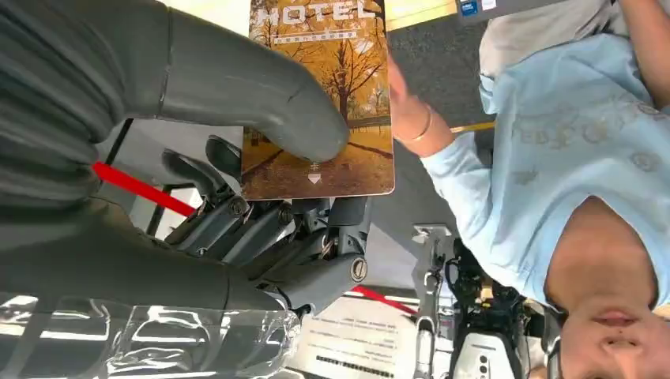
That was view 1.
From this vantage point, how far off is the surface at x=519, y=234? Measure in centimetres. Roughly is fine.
approximately 61 cm
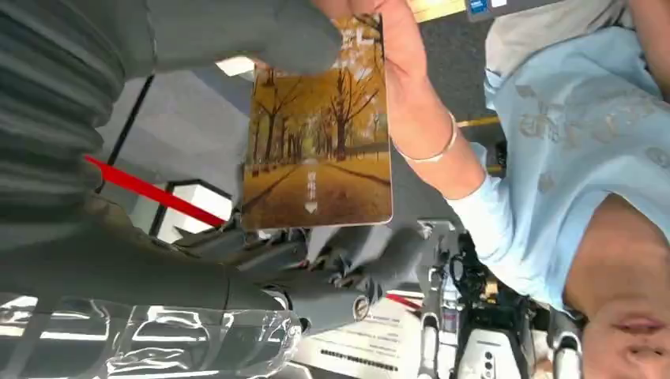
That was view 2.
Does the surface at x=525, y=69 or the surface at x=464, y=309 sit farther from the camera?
the surface at x=464, y=309
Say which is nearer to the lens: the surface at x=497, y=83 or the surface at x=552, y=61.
the surface at x=552, y=61
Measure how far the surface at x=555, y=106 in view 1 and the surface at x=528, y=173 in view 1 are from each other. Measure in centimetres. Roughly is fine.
approximately 15 cm
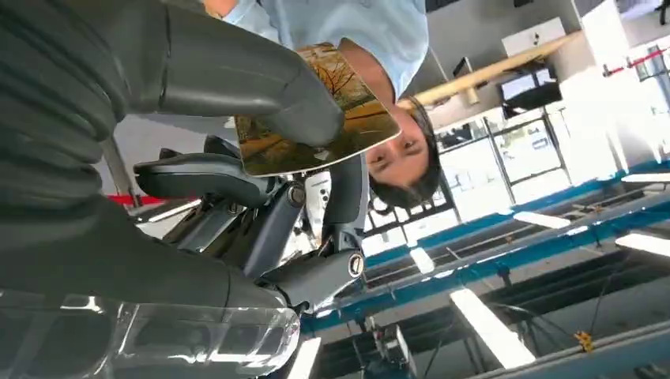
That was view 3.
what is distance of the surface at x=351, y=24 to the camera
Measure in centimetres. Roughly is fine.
approximately 80 cm
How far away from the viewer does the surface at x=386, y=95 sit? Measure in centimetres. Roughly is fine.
approximately 84 cm
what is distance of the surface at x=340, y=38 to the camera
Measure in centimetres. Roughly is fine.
approximately 81 cm
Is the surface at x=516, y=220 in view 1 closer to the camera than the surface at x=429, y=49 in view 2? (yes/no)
yes
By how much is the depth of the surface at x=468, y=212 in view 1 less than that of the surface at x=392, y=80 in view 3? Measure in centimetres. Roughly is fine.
17 cm
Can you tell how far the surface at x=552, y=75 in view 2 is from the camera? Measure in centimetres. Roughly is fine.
approximately 64 cm
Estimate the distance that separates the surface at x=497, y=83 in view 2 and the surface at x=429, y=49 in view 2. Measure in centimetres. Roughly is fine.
approximately 84 cm
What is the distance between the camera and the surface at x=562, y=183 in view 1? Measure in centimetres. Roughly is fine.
approximately 59 cm
